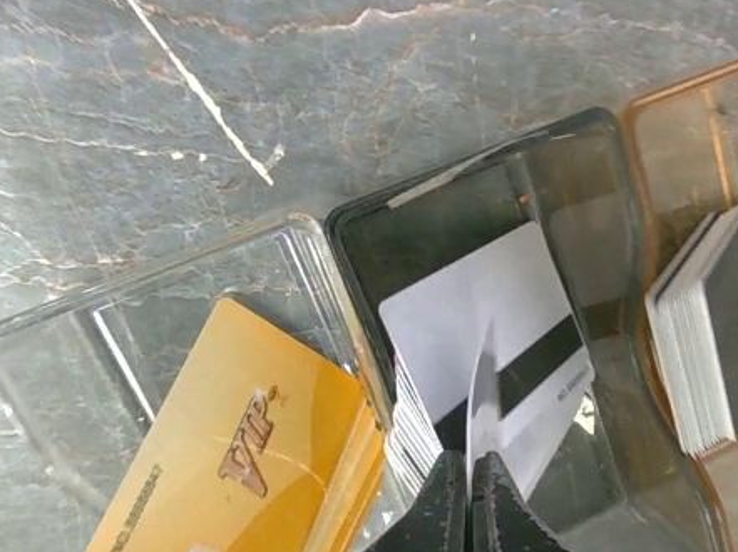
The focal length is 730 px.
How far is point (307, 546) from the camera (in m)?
0.219
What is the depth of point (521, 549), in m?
0.093
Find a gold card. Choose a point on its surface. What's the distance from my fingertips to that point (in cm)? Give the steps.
Where the fingertips would meet: pixel (470, 465), depth ≈ 15.0 cm
Gold card: pixel (248, 489), depth ≈ 20.8 cm
Ahead = object depth − fingertip depth = 20.8 − 15.0 = 5.8 cm
Right of the fingertips ≈ -6.5 cm
Down from the fingertips ≈ 1.4 cm
Distance = √(ahead² + right² + down²) = √(5.8² + (-6.5)² + 1.4²) = 8.8 cm
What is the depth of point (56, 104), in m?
0.200
